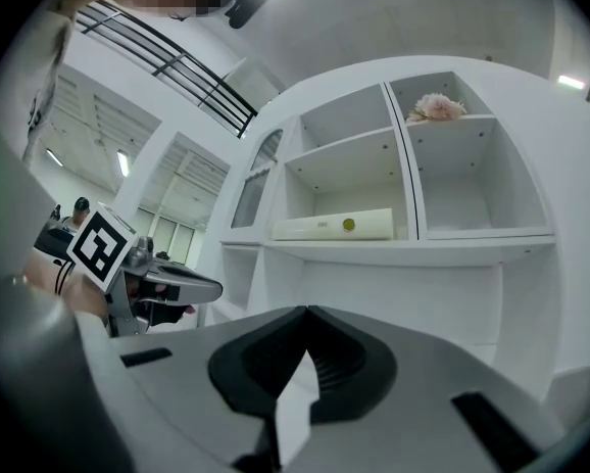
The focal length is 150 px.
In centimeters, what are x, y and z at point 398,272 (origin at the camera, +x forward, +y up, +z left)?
(40.9, -11.2, -31.6)

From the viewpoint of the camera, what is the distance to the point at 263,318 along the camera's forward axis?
91mm

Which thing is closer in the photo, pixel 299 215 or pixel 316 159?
pixel 316 159

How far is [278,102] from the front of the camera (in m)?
1.737

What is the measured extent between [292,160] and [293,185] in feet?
0.312

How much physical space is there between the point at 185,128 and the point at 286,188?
1.907m

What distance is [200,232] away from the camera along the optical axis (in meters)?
4.485

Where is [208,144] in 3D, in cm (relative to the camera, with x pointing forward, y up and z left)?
(161.8, 112.6, 108.4)

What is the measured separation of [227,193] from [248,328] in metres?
1.585

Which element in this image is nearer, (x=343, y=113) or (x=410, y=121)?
(x=410, y=121)

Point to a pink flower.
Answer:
(437, 105)

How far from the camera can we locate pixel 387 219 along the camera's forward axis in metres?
0.257

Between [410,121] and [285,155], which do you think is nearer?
[410,121]

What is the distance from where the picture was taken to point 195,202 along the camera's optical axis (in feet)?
10.635

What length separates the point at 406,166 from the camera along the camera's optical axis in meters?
0.261

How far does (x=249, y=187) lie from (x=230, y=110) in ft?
7.570

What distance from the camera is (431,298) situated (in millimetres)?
328

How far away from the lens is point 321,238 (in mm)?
350
